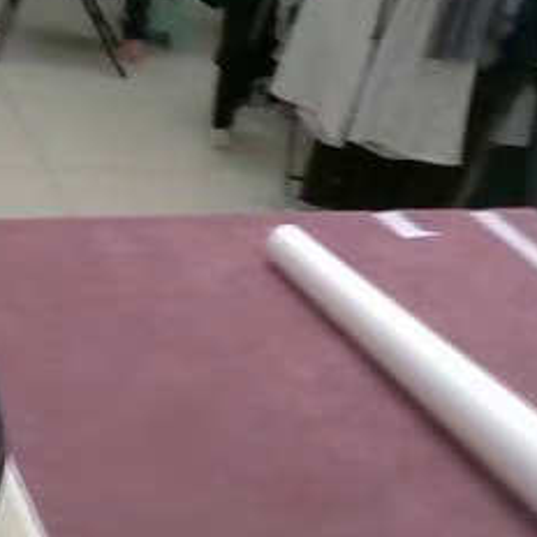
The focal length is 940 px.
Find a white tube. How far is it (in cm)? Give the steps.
Position in the image: (526, 450)
Edge pixels: (464, 443), (513, 391)
Span in the image = sqrt((513 - 464)**2 + (443 - 391)**2) = 71 px
Physical span ~ 3.2 cm
Depth = focal length * physical span / span in the image = 940 * 3.2 / 71 = 42.4 cm
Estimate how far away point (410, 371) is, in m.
0.458
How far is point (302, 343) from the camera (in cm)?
50.3
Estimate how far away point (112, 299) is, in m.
0.512
